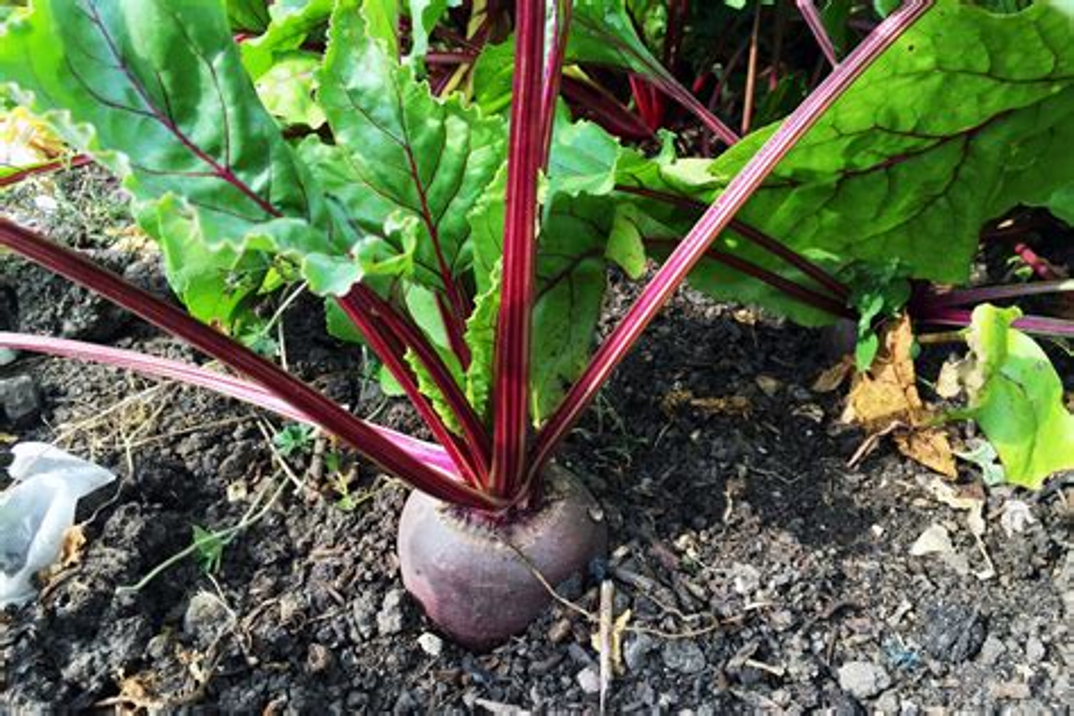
estimated depth of the beetroot: 66 cm.
camera depth of the small stone at 955,633: 66 cm.
greater camera distance (point 524,529, point 667,331): Point 667,331.
